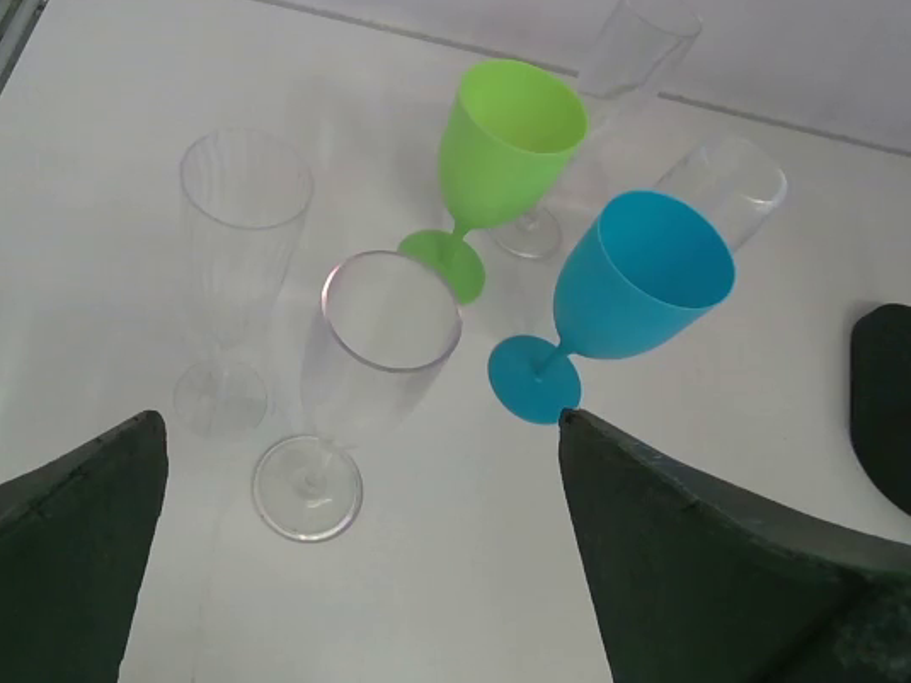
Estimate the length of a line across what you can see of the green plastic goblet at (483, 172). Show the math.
Actual size ≈ 6.9 cm
Opposite edges: (442, 145), (532, 205)
Size in pixels = sqrt((532 - 442)^2 + (205 - 145)^2) = 108 px
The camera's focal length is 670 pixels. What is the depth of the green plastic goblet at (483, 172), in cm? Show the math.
Depth = focal length * actual size / size in pixels = 670 * 6.9 / 108 = 42.8 cm
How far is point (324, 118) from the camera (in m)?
0.597
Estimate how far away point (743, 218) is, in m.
0.410
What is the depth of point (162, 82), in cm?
57.5
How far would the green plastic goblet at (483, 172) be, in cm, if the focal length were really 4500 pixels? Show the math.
Depth = focal length * actual size / size in pixels = 4500 * 6.9 / 108 = 287.5 cm
